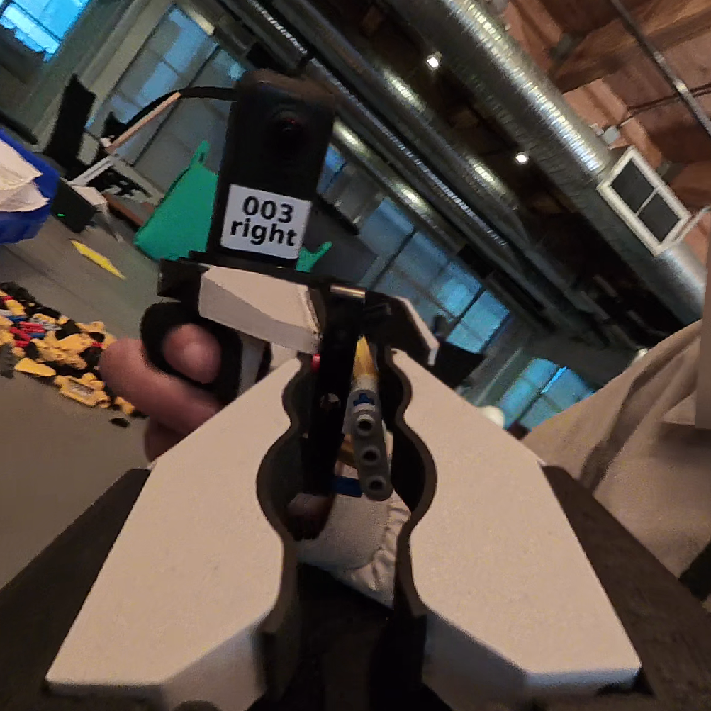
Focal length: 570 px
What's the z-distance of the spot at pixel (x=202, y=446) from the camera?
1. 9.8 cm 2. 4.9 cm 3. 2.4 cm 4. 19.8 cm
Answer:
1
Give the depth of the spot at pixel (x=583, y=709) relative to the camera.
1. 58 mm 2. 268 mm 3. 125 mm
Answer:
1
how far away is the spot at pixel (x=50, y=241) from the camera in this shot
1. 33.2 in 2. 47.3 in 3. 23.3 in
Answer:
1
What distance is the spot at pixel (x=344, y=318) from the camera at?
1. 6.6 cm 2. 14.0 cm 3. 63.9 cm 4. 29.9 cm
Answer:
2
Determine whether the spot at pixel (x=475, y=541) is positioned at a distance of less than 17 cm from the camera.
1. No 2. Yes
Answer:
2
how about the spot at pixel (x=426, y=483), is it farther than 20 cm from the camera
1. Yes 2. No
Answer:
2
